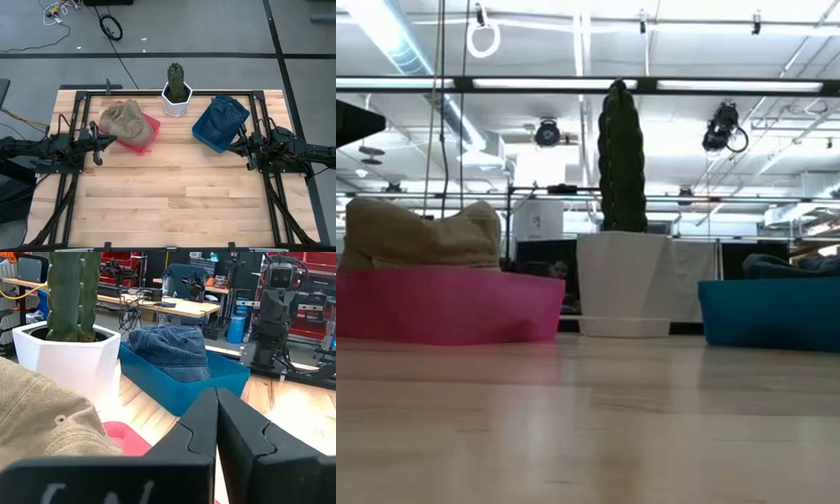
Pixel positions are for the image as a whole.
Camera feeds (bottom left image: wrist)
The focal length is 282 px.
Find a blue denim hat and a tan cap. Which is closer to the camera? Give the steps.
Blue denim hat: pixel (169, 347), depth ≈ 56.6 cm
Tan cap: pixel (6, 415), depth ≈ 18.4 cm
Comparison: 18.4 < 56.6
Closer to the camera: tan cap
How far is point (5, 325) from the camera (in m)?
2.791
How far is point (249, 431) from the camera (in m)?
0.070
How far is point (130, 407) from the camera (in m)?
0.504
